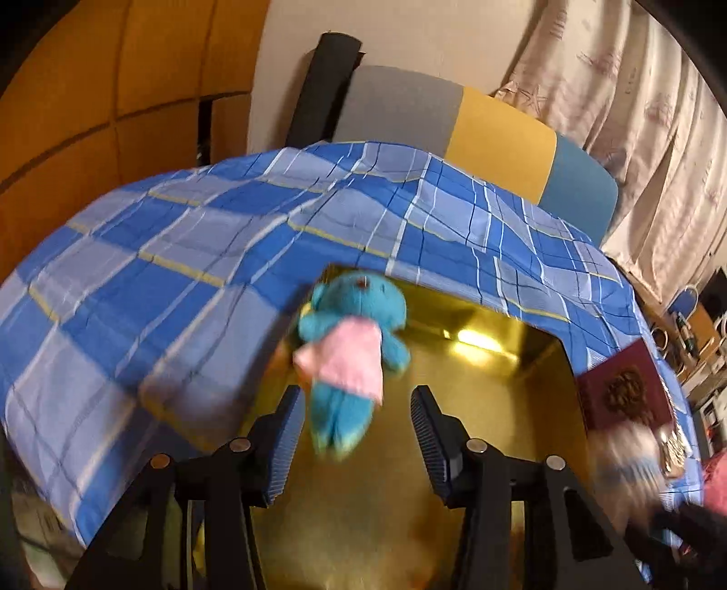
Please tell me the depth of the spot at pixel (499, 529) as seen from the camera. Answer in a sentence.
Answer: It's about 4.3 cm away.
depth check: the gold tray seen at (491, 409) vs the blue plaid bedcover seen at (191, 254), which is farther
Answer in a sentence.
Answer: The blue plaid bedcover is deeper.
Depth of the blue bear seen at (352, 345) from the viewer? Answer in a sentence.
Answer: I'd say 21.7 cm.
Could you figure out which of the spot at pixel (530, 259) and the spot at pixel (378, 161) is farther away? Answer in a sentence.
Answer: My answer is the spot at pixel (378, 161).
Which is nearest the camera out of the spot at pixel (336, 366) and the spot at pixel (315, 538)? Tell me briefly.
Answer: The spot at pixel (315, 538), I think.
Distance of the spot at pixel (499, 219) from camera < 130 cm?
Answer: Yes
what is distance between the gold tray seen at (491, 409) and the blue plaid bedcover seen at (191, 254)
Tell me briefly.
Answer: Approximately 39.1 cm.
